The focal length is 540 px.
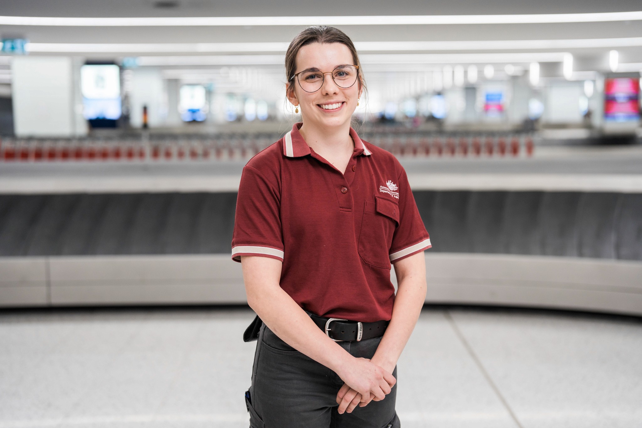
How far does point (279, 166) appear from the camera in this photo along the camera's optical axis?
1.51 meters

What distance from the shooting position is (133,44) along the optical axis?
9070 mm

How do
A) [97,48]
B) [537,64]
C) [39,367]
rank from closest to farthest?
[39,367] < [97,48] < [537,64]

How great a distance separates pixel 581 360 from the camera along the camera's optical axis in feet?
12.5

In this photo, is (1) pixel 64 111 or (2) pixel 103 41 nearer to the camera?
(2) pixel 103 41

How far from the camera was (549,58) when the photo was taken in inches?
621

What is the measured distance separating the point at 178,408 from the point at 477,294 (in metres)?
2.85

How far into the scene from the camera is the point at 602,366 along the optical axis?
3711 millimetres

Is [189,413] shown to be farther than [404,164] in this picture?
No

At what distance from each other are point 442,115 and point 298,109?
40.4 m

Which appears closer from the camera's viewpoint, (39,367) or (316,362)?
(316,362)

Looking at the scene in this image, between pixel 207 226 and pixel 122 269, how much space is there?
856 mm

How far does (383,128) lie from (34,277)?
13.7 meters

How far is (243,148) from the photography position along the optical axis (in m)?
8.34

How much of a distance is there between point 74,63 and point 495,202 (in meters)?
13.0

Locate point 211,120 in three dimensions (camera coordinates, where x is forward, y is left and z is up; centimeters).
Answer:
(3678, 742, 630)

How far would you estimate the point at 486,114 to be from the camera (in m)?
37.5

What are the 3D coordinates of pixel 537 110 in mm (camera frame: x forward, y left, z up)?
(44781, -17819, 8528)

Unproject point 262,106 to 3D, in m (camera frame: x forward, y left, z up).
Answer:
(71.31, 7.72, 14.07)

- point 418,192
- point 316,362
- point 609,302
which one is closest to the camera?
point 316,362

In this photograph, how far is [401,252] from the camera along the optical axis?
1.68 metres

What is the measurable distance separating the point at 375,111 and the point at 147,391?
56.3 meters

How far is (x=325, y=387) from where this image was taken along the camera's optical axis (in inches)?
62.7
